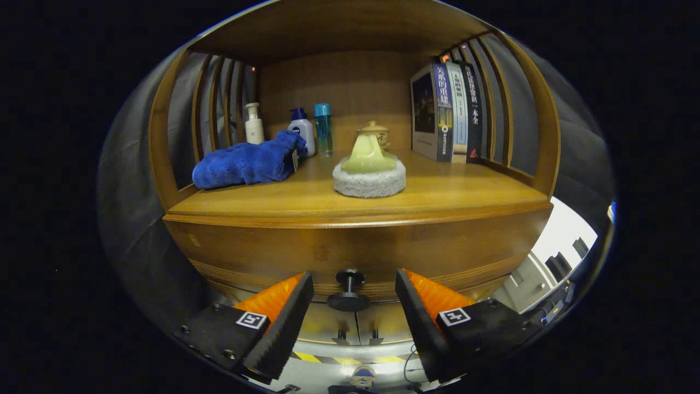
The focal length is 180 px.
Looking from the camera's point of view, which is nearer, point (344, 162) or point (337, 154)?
point (344, 162)

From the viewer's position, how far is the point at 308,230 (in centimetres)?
14.0

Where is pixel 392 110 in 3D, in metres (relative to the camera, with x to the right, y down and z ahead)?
(0.103, -0.289, 0.414)

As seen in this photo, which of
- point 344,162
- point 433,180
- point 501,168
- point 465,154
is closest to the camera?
point 344,162

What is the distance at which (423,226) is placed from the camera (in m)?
0.14

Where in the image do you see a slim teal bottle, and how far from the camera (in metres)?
[323,128], 0.369 metres

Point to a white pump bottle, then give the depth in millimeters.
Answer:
[254, 123], 343 millimeters

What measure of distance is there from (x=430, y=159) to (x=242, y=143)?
387mm

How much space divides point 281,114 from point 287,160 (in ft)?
1.00

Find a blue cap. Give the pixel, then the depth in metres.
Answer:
[297, 115], 0.355 metres

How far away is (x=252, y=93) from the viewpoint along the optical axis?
343 millimetres

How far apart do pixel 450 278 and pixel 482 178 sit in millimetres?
168

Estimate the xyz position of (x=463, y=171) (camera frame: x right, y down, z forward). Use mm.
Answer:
(175, -61, 247)

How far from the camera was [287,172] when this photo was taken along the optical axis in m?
0.24

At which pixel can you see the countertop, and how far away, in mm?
[437, 200], 157 mm

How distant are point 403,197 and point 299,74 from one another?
1.638 ft

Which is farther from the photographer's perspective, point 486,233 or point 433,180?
point 433,180

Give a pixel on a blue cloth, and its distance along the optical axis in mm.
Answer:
(245, 162), 201 mm

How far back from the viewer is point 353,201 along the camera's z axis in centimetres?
16.3

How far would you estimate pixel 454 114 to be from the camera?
258 mm

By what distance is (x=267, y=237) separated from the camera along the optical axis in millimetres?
145

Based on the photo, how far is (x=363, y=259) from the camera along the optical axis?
15.2 centimetres
